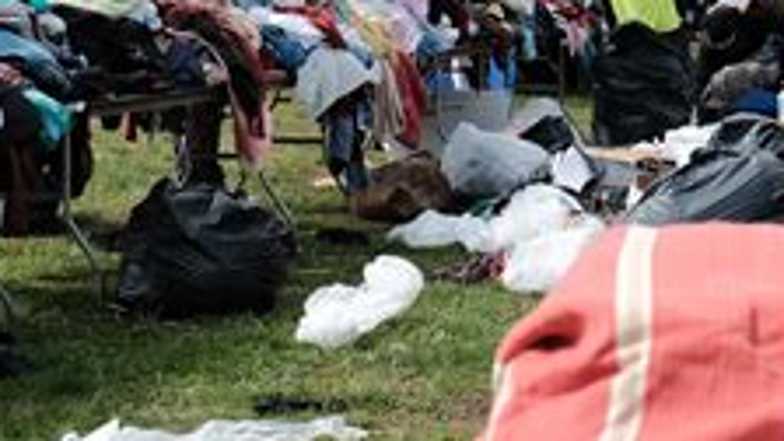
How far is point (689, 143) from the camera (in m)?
9.055
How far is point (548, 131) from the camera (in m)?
10.422
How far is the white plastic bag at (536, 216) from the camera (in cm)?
853.9
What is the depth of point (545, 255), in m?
7.703
